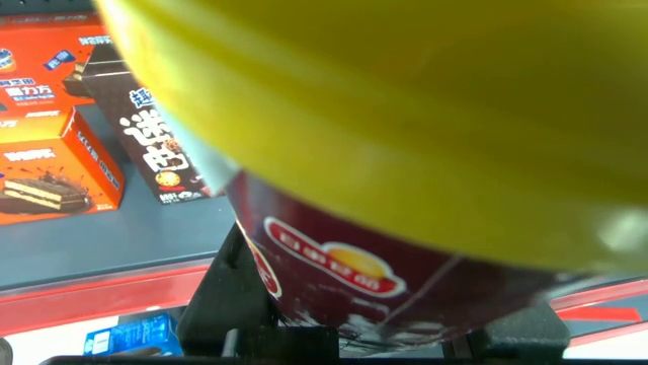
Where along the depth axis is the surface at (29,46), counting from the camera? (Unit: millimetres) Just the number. 365
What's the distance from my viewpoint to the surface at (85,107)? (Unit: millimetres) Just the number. 420
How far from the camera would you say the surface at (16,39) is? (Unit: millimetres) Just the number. 358
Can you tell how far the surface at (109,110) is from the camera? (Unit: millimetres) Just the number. 245
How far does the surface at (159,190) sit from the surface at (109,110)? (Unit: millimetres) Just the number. 95
